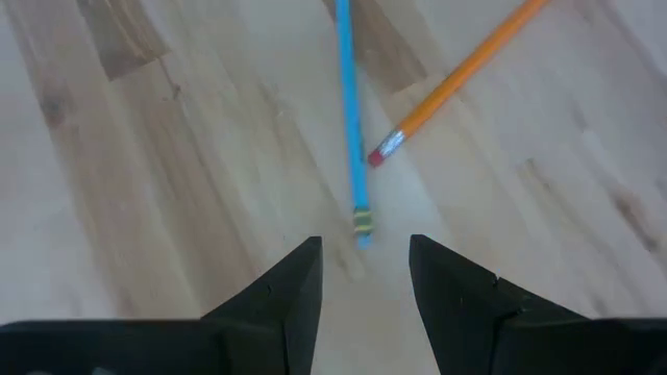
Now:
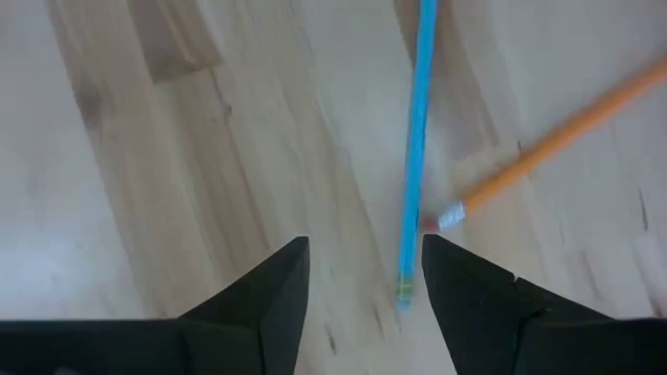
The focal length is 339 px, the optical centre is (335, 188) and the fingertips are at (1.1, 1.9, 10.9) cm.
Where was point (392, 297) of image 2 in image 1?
[352, 236]
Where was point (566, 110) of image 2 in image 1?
[480, 36]
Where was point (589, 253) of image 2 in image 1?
[536, 160]
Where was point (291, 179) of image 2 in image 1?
[239, 139]
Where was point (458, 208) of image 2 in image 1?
[397, 136]
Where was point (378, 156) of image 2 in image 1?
[316, 105]
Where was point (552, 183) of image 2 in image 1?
[484, 100]
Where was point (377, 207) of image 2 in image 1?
[322, 149]
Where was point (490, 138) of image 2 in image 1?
[417, 72]
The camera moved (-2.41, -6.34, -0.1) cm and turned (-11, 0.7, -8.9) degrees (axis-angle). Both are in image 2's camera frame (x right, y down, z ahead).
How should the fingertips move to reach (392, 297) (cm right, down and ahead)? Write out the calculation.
In image 1: (352, 236)
Lens distortion: small
Without the rotation = (352, 236) rotated by (11, -0.7, 8.9) degrees = (345, 173)
Shift in y = 173 - 297 = -124 px
Pixels from centre = 173 - 188 = -15 px
Depth = (focal length * move down - pixels from centre * move ahead) / shift = (339 * (-6.34) - (-15) * (-0.1)) / (-124) = (-2149.26 - 1.5) / (-124) = -2150.76 / (-124) = 17.3 cm
Right of the camera = (x - centre x) * depth / focal length = (392 - 335) * 17.3 / 339 = 2.9 cm
Down from the camera = (y - centre y) * depth / focal length = (297 - 188) * 17.3 / 339 = 5.6 cm
Offset = (right, down, depth) - fingertips = (2.9, 5.6, 17.3) - (1.1, 1.9, 10.9) = (1.8, 3.7, 6.4) cm
Between the fingers? no
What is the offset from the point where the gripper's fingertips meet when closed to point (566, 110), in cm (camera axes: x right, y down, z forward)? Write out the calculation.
In image 1: (480, 36)
Lens distortion: small
Without the rotation = (480, 36) rotated by (11, -0.7, 8.9) degrees = (520, -21)
Shift in y = -21 - 110 = -131 px
Pixels from centre = -21 - 188 = -209 px
Depth = (focal length * move down - pixels from centre * move ahead) / shift = (339 * (-6.34) - (-209) * (-0.1)) / (-131) = (-2149.26 - 20.9) / (-131) = -2170.16 / (-131) = 16.6 cm
Right of the camera ≈ 11.5 cm
Down from the camera ≈ -3.9 cm
Offset = (right, down, depth) - fingertips = (11.5, -3.9, 16.6) - (1.1, 1.9, 10.9) = (10.4, -5.8, 5.7) cm
Between the fingers? no
